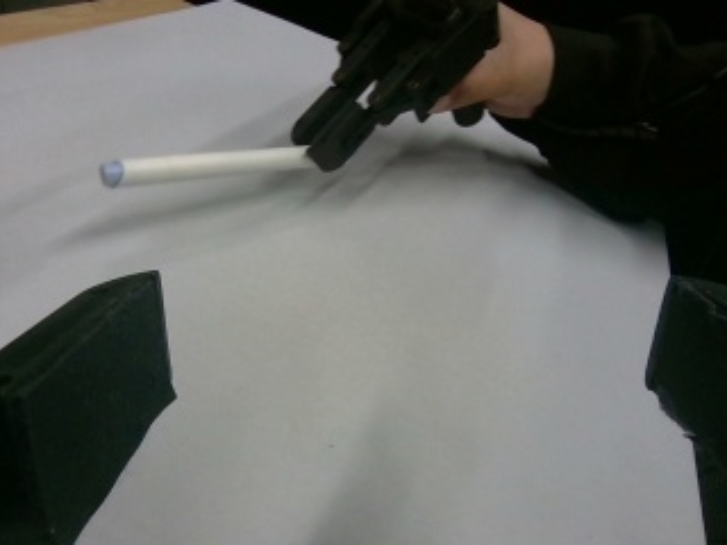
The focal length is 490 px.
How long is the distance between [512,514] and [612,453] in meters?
0.064

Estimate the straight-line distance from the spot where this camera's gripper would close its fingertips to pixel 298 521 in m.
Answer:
0.097

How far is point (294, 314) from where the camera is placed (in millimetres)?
233

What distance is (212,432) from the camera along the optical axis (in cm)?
18.0

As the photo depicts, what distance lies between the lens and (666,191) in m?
0.354

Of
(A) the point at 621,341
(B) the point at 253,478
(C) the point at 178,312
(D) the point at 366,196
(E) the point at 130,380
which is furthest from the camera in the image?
(D) the point at 366,196

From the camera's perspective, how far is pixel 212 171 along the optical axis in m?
0.238

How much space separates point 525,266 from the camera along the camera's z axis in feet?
1.011

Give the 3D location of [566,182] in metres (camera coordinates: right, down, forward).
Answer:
(0.170, -0.075, 0.412)

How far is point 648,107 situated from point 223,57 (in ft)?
1.130

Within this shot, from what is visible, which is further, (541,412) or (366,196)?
(366,196)

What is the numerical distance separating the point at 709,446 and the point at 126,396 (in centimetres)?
9.1

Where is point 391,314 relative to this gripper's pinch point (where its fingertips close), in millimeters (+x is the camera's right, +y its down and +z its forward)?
(5, 13, 136)

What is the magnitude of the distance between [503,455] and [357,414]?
6.3 cm

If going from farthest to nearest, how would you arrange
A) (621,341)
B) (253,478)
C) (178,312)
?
(621,341) → (178,312) → (253,478)

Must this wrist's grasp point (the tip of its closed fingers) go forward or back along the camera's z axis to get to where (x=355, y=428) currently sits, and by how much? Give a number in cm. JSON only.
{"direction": "forward", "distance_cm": 8.3}

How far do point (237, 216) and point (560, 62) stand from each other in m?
0.241

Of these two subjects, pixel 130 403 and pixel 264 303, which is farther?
pixel 264 303

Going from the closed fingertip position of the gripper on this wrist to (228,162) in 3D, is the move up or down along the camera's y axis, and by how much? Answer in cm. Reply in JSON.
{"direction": "up", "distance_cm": 6.2}

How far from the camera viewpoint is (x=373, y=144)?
38.2 centimetres

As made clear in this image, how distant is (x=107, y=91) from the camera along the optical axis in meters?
0.346

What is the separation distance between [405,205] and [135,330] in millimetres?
263

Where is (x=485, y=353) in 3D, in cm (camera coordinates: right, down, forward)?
(6.0, 4.0, 24.4)

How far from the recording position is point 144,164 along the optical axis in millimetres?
215

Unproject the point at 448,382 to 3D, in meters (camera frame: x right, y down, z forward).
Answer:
(0.039, 0.050, 0.225)

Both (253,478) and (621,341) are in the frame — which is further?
(621,341)

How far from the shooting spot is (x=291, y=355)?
215mm
